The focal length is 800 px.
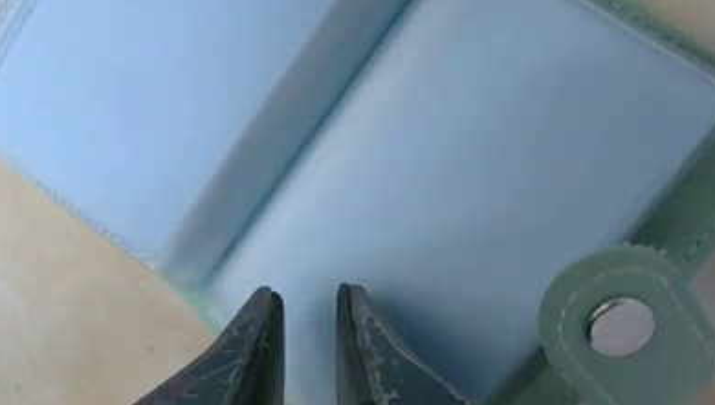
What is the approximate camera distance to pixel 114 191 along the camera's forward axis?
0.163 m

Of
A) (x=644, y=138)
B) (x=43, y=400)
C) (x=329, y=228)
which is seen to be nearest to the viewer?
(x=644, y=138)

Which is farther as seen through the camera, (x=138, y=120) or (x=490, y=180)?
(x=138, y=120)

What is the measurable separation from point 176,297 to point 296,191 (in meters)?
0.044

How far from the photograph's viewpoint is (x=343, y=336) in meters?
0.125

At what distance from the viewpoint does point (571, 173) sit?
0.134 meters

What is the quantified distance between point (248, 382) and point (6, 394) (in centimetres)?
12.0

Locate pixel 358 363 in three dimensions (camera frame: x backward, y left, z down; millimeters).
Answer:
(-105, 0, 21)

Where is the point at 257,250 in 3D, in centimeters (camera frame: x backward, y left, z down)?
(-16.2, 2.1, 1.0)

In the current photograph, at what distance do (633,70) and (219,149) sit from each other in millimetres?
79

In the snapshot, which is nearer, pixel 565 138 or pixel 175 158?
pixel 565 138

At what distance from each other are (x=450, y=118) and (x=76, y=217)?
92 millimetres

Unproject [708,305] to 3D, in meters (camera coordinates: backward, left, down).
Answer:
(-0.169, -0.074, 0.022)

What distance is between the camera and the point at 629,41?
0.435ft

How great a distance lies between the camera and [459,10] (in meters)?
0.148

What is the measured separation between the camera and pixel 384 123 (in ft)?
0.498

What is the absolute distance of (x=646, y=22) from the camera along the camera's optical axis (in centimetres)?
16.2

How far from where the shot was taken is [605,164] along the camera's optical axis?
0.432 ft

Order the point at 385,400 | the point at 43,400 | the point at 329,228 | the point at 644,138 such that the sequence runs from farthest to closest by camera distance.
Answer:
1. the point at 43,400
2. the point at 329,228
3. the point at 644,138
4. the point at 385,400

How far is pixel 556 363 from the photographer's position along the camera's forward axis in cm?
11.5

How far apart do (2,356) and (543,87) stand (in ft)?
0.462

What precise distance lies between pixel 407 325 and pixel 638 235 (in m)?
0.043

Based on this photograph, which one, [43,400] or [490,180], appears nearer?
[490,180]
